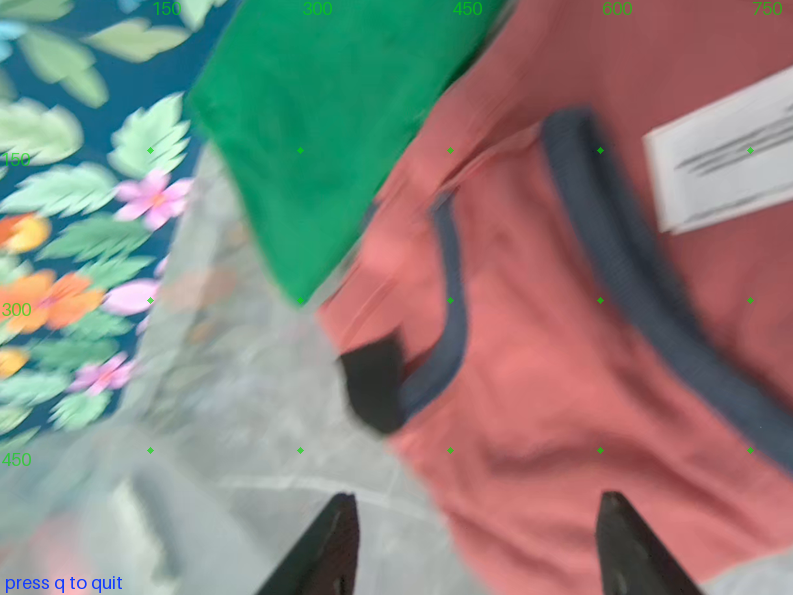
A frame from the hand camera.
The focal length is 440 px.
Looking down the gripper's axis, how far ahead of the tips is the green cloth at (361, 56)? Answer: Around 7.2 inches.
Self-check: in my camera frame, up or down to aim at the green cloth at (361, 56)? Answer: Up.
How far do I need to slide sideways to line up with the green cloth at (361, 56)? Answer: Left: 2.1 inches.
